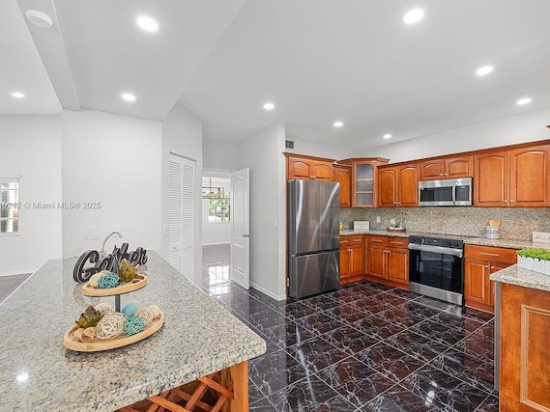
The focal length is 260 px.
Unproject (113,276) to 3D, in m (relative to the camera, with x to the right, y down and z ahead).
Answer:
(-0.77, 0.34, 1.28)

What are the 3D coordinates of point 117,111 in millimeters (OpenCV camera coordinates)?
(-1661, -1002, 2844)

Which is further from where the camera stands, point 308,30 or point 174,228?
point 174,228

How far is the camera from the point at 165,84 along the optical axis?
7.40 ft

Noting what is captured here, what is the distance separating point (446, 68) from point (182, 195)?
11.1 feet

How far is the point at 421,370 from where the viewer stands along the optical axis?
221 cm

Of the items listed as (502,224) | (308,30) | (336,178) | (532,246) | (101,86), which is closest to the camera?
(308,30)

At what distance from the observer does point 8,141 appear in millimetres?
5181

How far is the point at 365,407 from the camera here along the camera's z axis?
1826 mm

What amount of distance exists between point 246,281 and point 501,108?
15.0 ft

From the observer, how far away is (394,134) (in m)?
4.69

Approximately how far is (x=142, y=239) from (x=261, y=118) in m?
2.30

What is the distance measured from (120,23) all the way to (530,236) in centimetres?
508

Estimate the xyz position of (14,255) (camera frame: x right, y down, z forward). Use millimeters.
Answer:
(-5008, 949, 5257)

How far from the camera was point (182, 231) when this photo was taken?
144 inches

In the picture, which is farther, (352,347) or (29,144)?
(29,144)

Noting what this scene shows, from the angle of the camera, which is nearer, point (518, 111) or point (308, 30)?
point (308, 30)

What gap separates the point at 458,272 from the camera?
143 inches

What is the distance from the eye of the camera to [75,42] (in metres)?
1.70

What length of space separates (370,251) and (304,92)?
3227 mm

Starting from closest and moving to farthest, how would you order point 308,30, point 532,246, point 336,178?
1. point 308,30
2. point 532,246
3. point 336,178

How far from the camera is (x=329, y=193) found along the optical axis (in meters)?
4.28

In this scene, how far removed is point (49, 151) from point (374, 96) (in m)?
6.15
